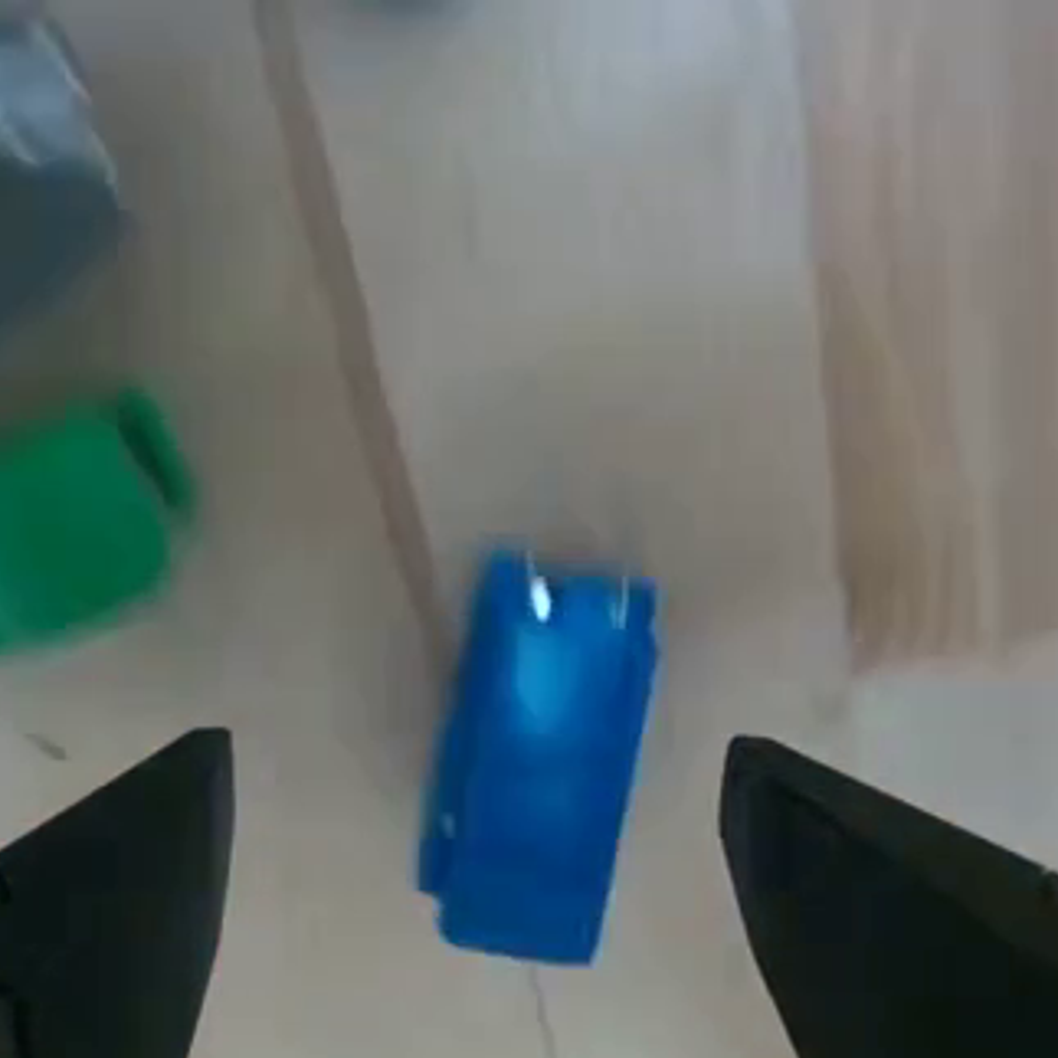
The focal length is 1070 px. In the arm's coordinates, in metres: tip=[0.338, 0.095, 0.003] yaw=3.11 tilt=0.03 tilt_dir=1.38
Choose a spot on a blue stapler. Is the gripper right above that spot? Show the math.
Blue stapler: pixel (558, 660)
Where the gripper would land: (487, 774)
Gap right in the picture ≈ 0.007 m
Gap up in the picture ≈ 0.012 m
Picture right, in the arm's axes = (cos(yaw), sin(yaw)) = (cos(3.11), sin(3.11)) = (-1.000, 0.032)
Picture up, in the arm's axes = (-sin(yaw), cos(yaw)) = (-0.032, -1.000)
Move = gap right * picture right + gap up * picture up = 0.007 * (-1.000, 0.032) + 0.012 * (-0.032, -1.000) = (-0.007, -0.012) m
Target = tip + move = (0.338, 0.095) + (-0.007, -0.012) = (0.331, 0.083) m
Distance to move = sqrt((-0.007)^2 + (-0.012)^2) = 0.014 m
Lined up (within 0.02 m)? 0.014 < 0.02, so yes
